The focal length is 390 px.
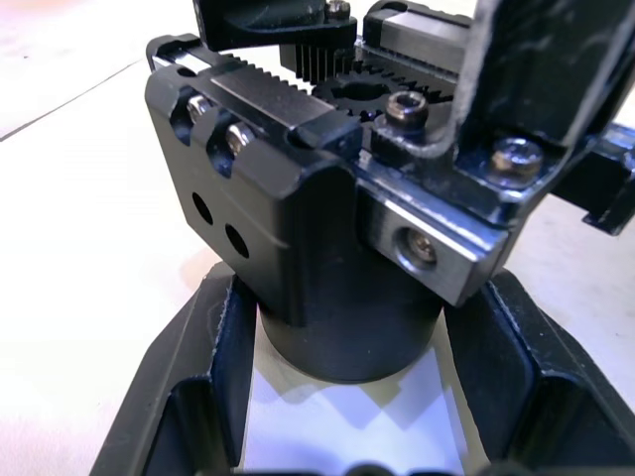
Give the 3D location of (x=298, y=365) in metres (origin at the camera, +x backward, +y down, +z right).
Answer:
(-0.088, 0.029, -0.004)

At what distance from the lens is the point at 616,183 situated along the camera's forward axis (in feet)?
0.19

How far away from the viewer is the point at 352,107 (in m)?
0.06

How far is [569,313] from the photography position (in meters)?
0.10

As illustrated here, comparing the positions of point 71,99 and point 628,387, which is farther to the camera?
point 71,99

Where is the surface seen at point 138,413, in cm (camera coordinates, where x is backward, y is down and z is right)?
(-5.5, 2.5, -2.5)

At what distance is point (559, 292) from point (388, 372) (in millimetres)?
56

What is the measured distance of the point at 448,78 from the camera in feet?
0.22

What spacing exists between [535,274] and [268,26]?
95 mm

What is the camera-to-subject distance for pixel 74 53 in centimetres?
22.9

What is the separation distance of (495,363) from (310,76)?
0.06 metres

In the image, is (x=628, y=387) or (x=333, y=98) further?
(x=628, y=387)

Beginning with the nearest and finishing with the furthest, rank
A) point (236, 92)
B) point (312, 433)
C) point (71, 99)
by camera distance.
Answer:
point (236, 92), point (312, 433), point (71, 99)

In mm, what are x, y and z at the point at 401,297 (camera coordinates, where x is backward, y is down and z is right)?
(-68, 10, 15)

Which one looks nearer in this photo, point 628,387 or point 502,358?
point 502,358

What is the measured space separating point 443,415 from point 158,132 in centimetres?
8.2

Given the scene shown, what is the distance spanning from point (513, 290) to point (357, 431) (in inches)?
1.76

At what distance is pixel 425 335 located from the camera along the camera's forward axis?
0.08 meters

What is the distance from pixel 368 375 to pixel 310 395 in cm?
1.5

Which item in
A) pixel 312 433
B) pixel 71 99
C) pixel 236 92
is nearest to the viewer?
pixel 236 92

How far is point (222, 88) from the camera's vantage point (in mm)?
62

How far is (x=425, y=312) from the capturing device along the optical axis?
0.08 meters

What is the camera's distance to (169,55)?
0.07 metres
